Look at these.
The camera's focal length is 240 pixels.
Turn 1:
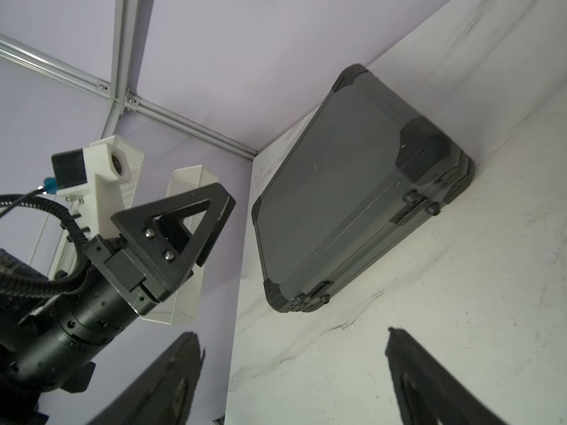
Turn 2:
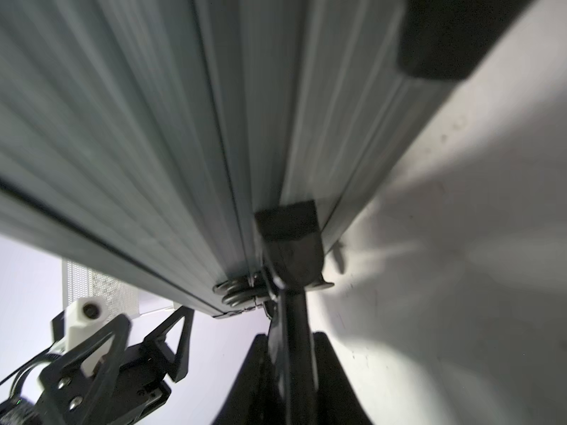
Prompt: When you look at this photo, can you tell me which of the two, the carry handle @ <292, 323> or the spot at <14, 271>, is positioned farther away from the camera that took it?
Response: The spot at <14, 271> is the more distant one.

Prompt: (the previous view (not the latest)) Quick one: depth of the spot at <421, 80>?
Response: Roughly 35.6 cm.

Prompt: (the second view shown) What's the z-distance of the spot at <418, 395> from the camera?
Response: About 8.5 cm from the camera.

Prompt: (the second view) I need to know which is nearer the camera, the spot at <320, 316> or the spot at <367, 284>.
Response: The spot at <367, 284>, I think.

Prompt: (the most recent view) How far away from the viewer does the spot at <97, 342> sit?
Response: About 23.7 cm.

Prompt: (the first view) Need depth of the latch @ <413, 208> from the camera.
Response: The camera is 26.6 cm from the latch @ <413, 208>.

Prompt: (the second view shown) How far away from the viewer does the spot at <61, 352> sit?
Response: It's roughly 26.1 cm from the lens.

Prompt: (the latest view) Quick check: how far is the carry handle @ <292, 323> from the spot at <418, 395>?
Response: That's roughly 6.2 cm.

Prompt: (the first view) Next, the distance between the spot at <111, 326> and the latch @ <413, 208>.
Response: Roughly 31.4 cm.

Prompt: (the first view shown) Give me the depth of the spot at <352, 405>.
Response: About 33.3 cm.

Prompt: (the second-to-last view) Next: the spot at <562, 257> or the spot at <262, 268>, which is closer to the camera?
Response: The nearer one is the spot at <562, 257>.

